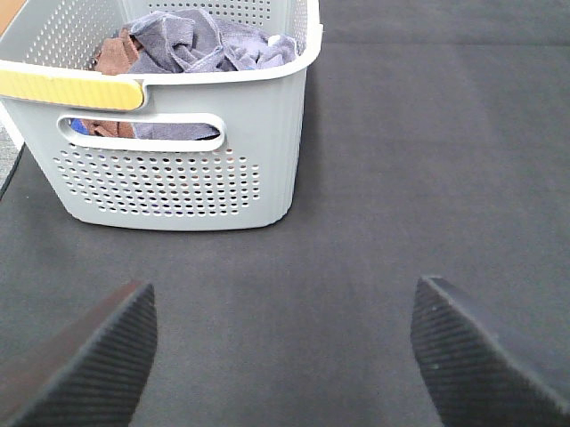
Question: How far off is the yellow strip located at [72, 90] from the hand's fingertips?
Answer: I estimate 23.9 cm.

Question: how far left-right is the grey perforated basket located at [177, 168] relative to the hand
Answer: About 8.2 cm left, I think.

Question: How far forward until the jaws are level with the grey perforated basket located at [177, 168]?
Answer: The grey perforated basket located at [177, 168]: 24.1 cm.

